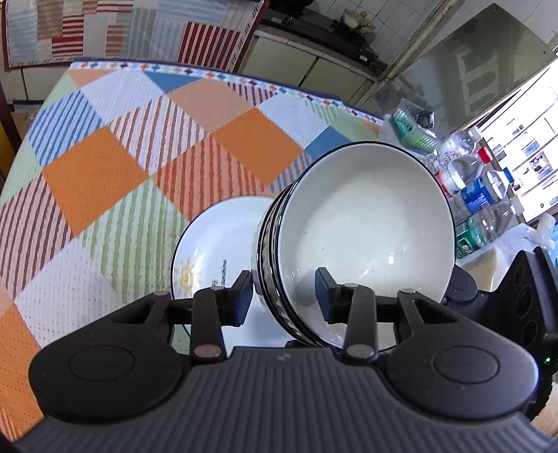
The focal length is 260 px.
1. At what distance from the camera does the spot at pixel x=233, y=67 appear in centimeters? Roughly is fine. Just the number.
113
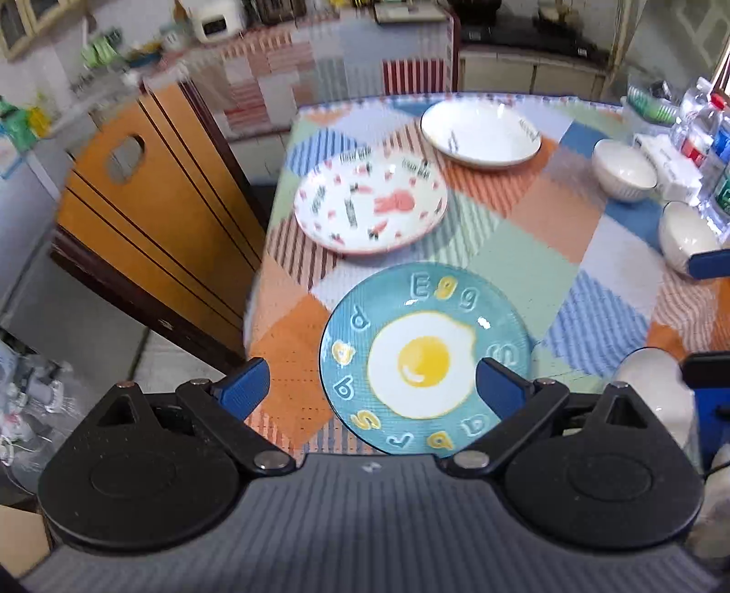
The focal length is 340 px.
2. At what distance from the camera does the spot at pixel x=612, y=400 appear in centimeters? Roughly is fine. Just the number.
7
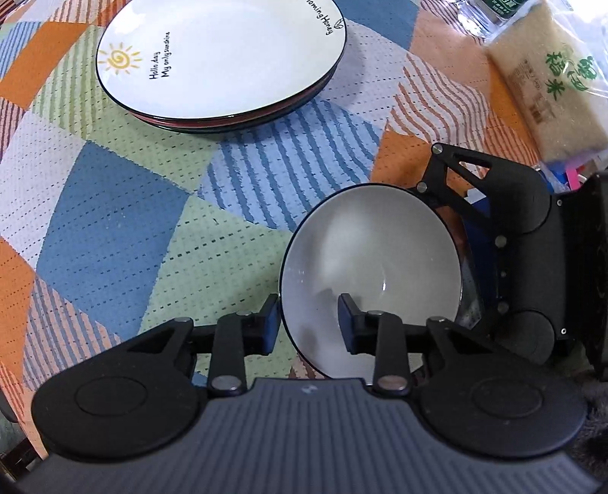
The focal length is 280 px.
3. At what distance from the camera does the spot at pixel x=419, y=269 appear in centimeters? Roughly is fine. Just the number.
17
